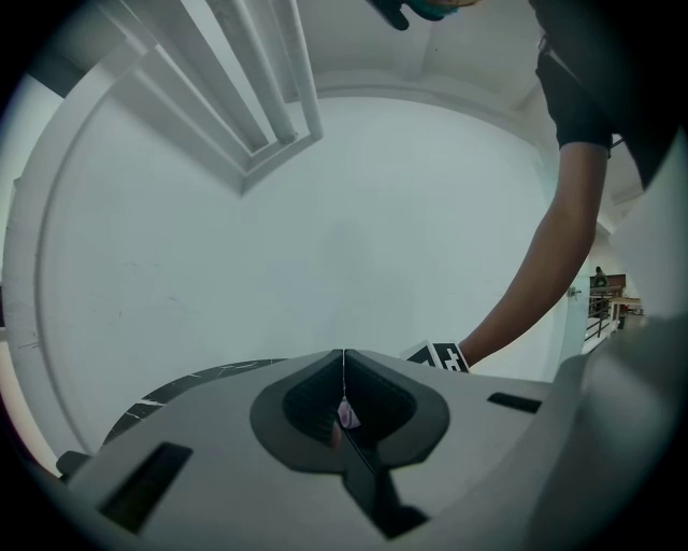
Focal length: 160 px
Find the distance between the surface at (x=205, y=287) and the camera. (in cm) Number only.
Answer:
65.8
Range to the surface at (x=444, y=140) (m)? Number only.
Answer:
0.761
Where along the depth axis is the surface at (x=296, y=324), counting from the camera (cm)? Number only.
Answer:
81.8
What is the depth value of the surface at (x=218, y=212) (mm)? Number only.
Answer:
675
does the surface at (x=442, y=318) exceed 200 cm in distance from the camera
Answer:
No.
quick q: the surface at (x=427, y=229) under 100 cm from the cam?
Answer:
Yes.
